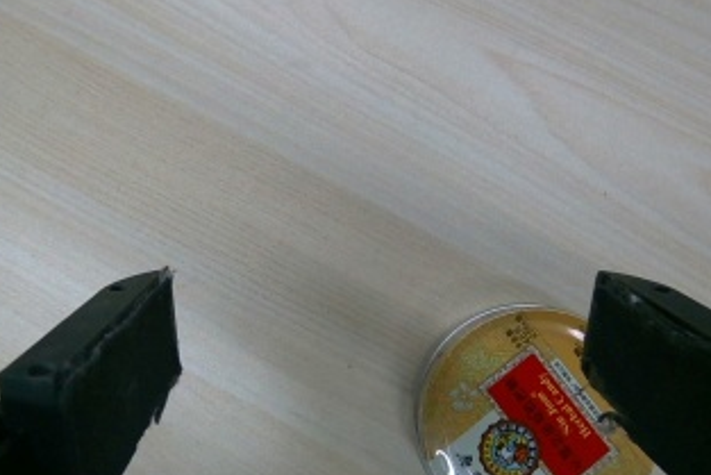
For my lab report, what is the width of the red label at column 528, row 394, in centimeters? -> Around 1.4 centimeters across.
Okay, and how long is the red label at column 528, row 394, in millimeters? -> around 36 millimeters
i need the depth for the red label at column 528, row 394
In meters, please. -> It's 0.145 meters away.
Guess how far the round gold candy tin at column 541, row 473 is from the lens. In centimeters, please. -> Looks like 14.3 centimeters.
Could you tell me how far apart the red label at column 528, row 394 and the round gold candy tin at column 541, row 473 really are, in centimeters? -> It's about 2.3 centimeters.
